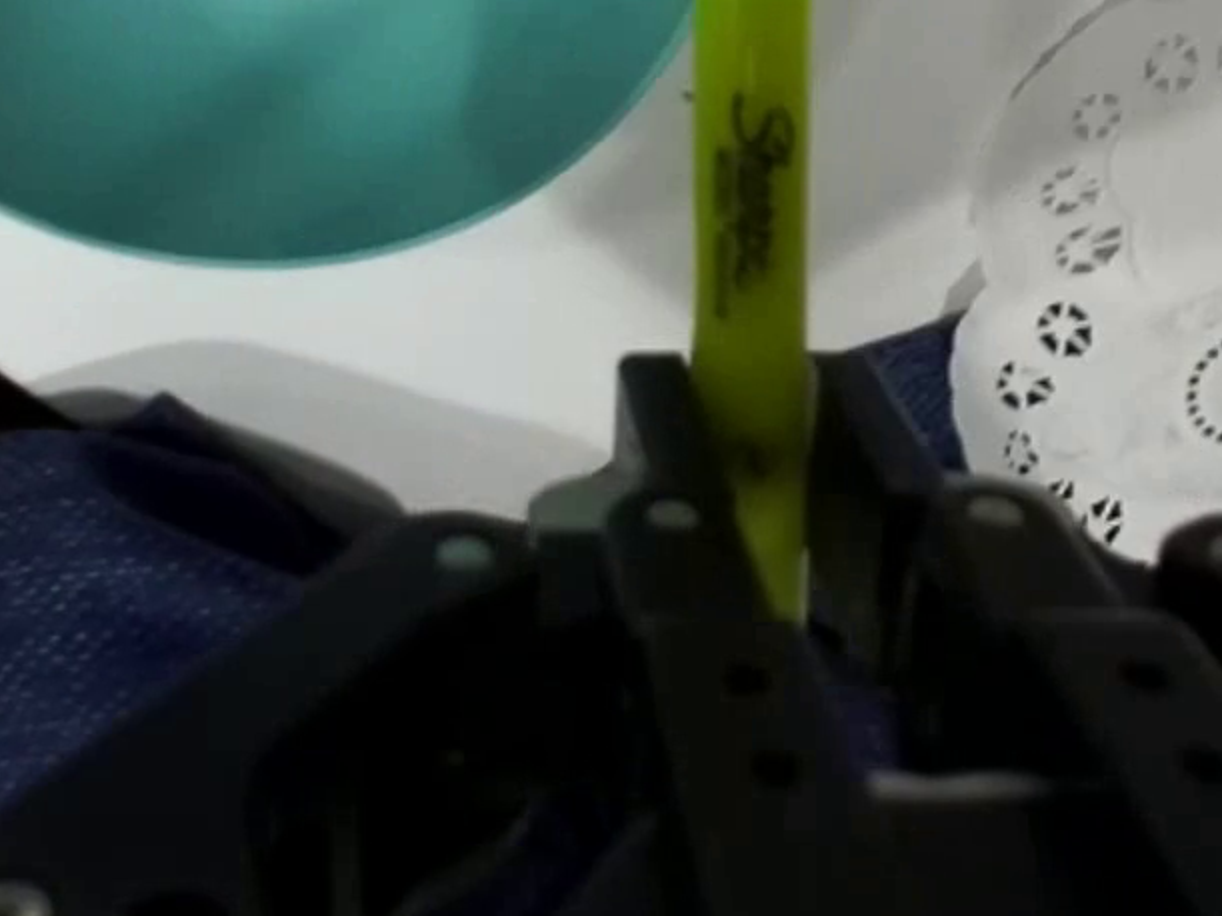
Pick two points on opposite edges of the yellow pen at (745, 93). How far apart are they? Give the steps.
Real size ~ 1.2 cm
Endpoints: (693, 93), (809, 94)
Size in the image = sqrt((809 - 693)**2 + (94 - 93)**2) = 116 px
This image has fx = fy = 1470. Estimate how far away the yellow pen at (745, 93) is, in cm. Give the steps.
Depth = focal length * real size / size in the image = 1470 * 1.2 / 116 = 15.2 cm
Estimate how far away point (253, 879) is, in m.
0.088
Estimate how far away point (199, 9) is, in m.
0.304
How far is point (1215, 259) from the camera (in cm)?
35.4
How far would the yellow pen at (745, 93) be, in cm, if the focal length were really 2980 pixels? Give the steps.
Depth = focal length * real size / size in the image = 2980 * 1.2 / 116 = 30.8 cm
